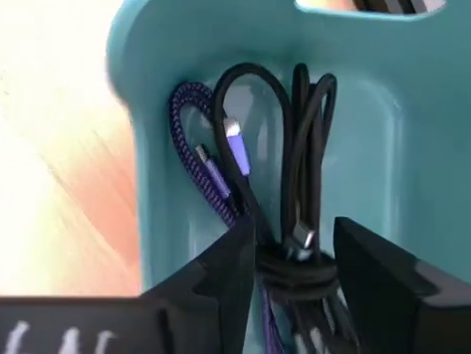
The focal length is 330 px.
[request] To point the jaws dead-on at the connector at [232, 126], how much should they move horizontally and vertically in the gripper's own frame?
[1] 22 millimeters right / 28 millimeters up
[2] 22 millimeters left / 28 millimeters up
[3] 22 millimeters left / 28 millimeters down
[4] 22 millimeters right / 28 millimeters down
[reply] 2
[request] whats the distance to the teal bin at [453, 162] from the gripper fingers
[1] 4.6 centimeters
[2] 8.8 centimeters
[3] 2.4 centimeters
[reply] 2
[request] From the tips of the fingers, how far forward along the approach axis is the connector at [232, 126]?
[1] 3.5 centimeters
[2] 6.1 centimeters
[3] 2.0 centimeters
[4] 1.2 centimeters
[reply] 1
